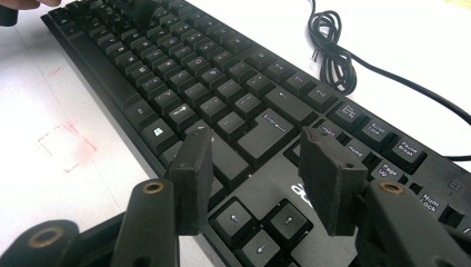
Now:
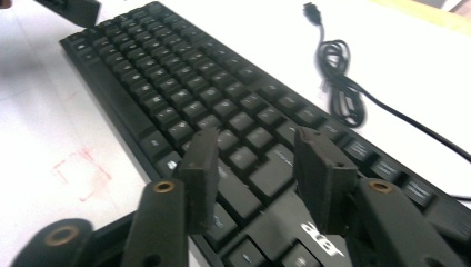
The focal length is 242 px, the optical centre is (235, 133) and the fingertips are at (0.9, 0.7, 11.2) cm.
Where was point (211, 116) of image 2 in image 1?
[198, 84]
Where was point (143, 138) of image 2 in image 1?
[128, 107]
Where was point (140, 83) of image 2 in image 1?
[125, 55]
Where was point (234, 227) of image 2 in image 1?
[221, 188]
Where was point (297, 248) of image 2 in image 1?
[286, 208]
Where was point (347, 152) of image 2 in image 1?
[336, 115]
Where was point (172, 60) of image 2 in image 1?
[159, 32]
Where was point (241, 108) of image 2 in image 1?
[229, 76]
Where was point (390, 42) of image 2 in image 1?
[382, 13]
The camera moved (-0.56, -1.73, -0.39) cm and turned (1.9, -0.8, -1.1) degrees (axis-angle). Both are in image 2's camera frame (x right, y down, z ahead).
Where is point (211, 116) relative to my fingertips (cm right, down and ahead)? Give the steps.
Same point in image 1: (198, 84)
Lens distortion: small
Without the rotation = (198, 84) rotated by (-1.9, 0.8, 1.1) degrees = (203, 92)
Parallax in y = 92 - 116 = -24 px
Pixels from centre = 92 - 133 = -41 px
Depth = (focal length * move down - pixels from centre * move ahead) / parallax = (242 * (-1.73) - (-41) * (-0.39)) / (-24) = (-418.66 - 15.99) / (-24) = -434.65 / (-24) = 18.1 cm
Right of the camera = (x - centre x) * depth / focal length = (211 - 235) * 18.1 / 242 = -1.8 cm
Down from the camera = (y - centre y) * depth / focal length = (116 - 133) * 18.1 / 242 = -1.3 cm
From the fingertips = (right, down, depth) - fingertips = (-1.8, -1.3, 18.1) - (0.9, 0.7, 11.2) = (-2.7, -2.0, 6.9) cm
If I closed now, would that point be between the fingertips? no
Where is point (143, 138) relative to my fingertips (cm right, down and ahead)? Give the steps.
Same point in image 1: (128, 107)
Lens distortion: small
Without the rotation = (128, 107) rotated by (-1.9, 0.8, 1.1) degrees = (133, 113)
Parallax in y = 113 - 138 = -25 px
Pixels from centre = 113 - 133 = -20 px
Depth = (focal length * move down - pixels from centre * move ahead) / parallax = (242 * (-1.73) - (-20) * (-0.39)) / (-25) = (-418.66 - 7.8) / (-25) = -426.46 / (-25) = 17.1 cm
Right of the camera = (x - centre x) * depth / focal length = (143 - 235) * 17.1 / 242 = -6.5 cm
Down from the camera = (y - centre y) * depth / focal length = (138 - 133) * 17.1 / 242 = 0.4 cm
From the fingertips = (right, down, depth) - fingertips = (-6.5, 0.4, 17.1) - (0.9, 0.7, 11.2) = (-7.4, -0.3, 5.9) cm
If I closed now, would that point be between the fingertips? no
